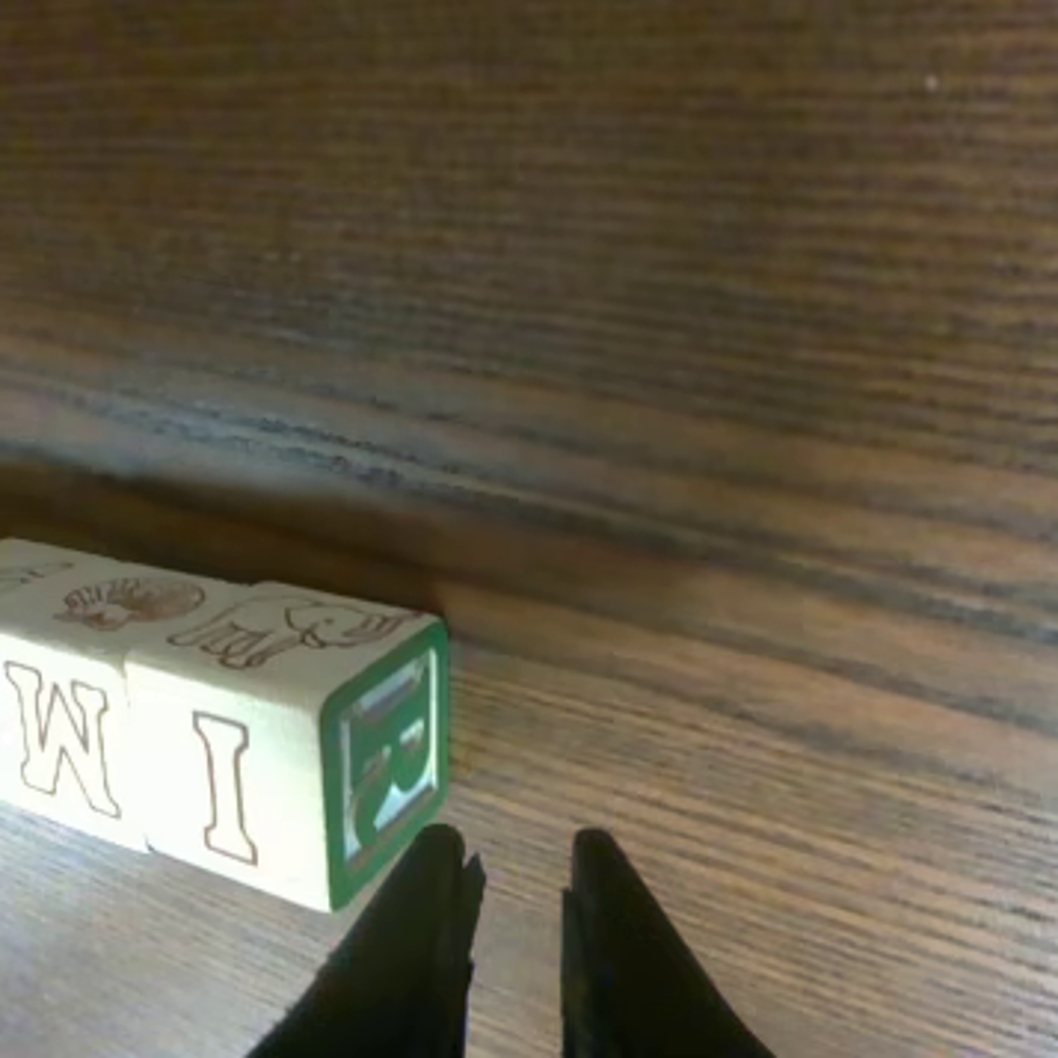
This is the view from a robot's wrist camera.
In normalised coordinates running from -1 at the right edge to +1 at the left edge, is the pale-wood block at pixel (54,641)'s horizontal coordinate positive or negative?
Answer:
positive
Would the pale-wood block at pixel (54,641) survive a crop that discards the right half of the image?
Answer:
yes
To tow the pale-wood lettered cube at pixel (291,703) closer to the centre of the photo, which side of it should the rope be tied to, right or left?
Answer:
right
